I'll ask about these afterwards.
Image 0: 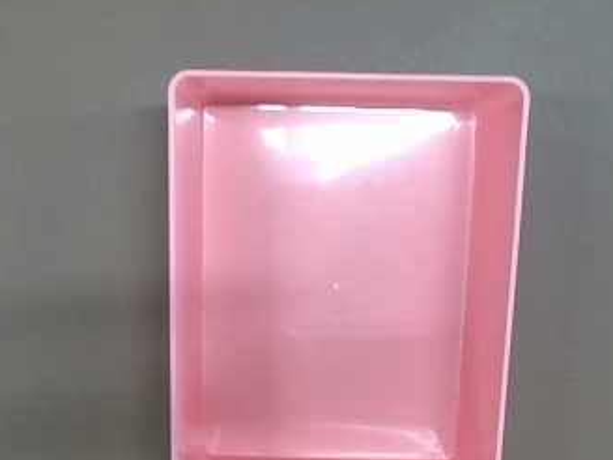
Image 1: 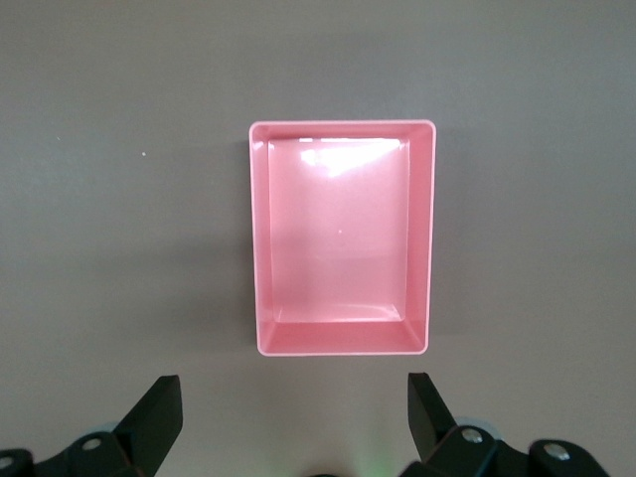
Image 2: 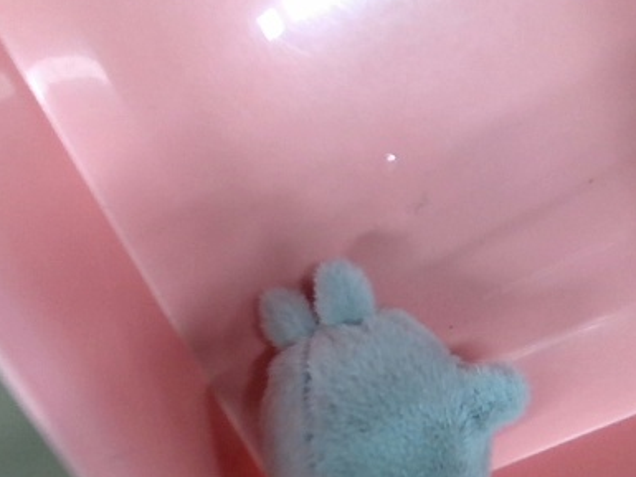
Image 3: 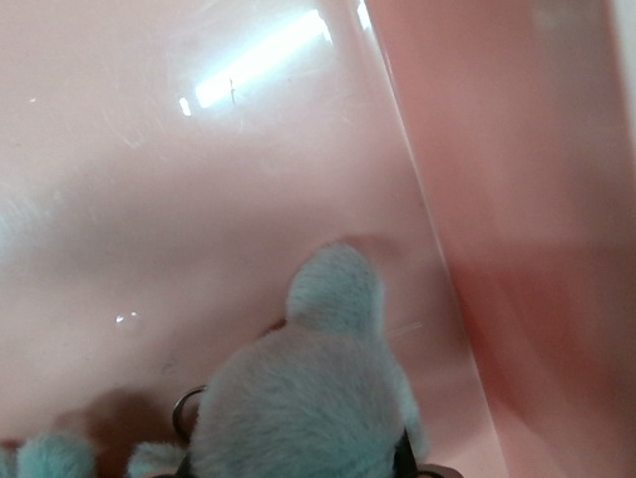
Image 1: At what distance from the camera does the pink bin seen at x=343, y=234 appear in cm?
61.4
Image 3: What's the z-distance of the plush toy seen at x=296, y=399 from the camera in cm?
12.1
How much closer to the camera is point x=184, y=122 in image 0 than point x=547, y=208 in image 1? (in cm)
8.0
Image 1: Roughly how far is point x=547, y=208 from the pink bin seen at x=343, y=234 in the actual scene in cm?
32.7
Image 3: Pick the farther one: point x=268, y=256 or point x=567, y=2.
point x=268, y=256
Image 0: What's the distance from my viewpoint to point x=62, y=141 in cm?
58.8
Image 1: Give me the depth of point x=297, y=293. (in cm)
63.2
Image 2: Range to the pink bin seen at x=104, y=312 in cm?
22.8
